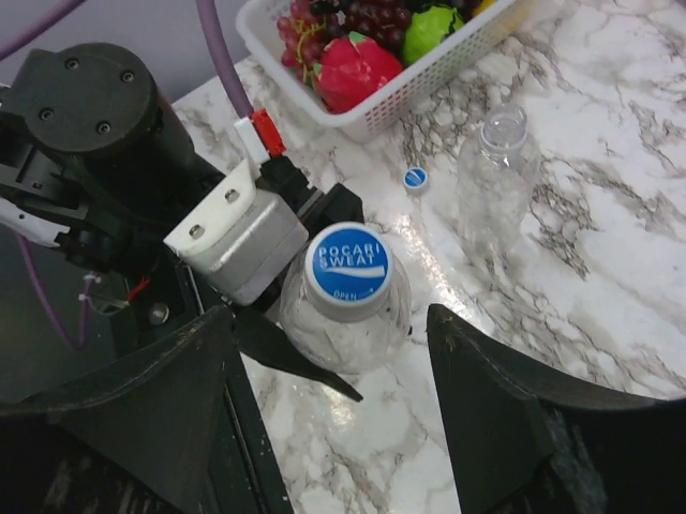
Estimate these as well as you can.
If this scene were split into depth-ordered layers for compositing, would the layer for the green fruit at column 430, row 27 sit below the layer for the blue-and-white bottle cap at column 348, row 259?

Yes.

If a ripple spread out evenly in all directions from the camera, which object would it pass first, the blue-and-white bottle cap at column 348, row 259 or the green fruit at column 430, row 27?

The blue-and-white bottle cap.

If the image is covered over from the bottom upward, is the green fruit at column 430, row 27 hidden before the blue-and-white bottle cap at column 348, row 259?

No.

